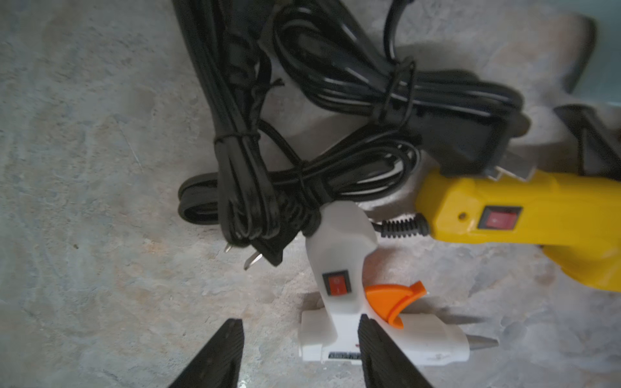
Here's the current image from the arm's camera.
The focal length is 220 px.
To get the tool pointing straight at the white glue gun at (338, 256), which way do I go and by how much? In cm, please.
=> right 1.4, up 3.2
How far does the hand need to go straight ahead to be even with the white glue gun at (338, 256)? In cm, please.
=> 0.5
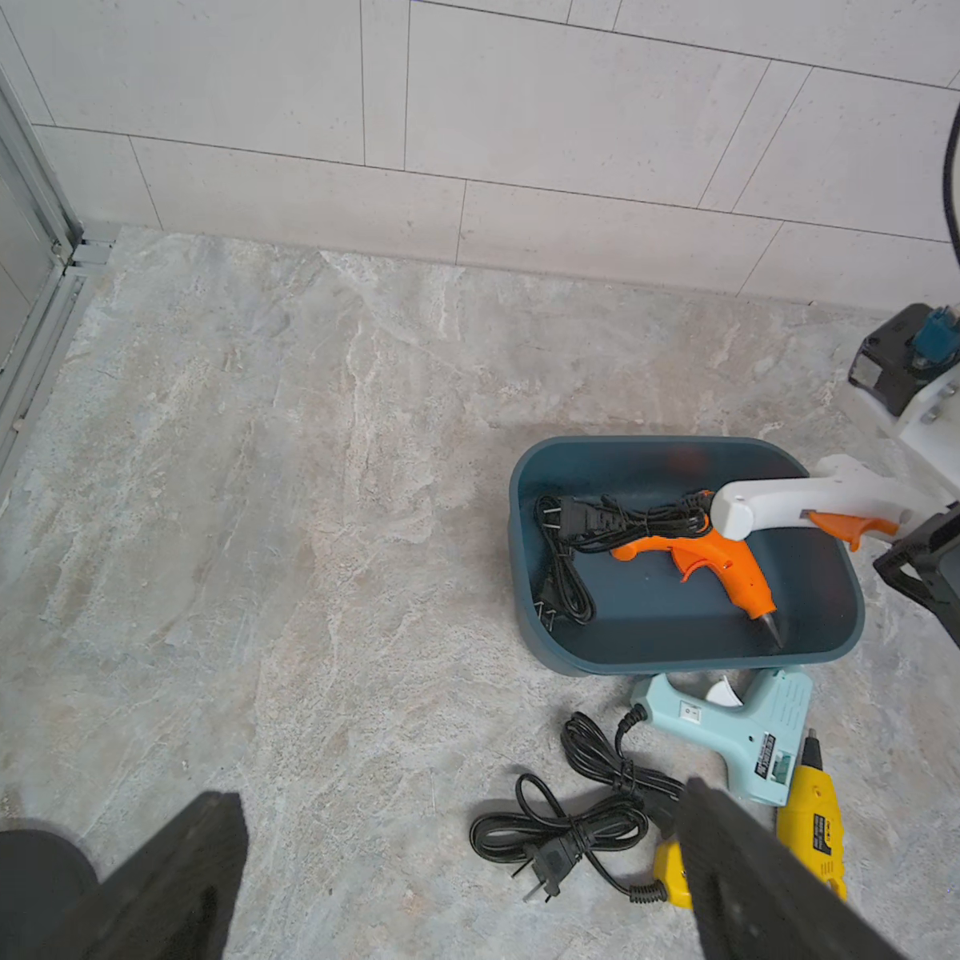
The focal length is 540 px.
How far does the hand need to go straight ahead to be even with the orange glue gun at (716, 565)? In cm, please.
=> 29.4
